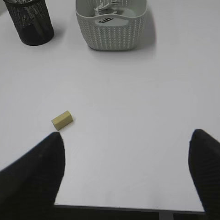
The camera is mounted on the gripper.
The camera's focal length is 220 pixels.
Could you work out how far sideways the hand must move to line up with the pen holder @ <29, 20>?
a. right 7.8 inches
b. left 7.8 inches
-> b
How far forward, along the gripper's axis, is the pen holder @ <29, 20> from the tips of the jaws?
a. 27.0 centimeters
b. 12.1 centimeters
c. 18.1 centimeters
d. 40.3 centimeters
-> d
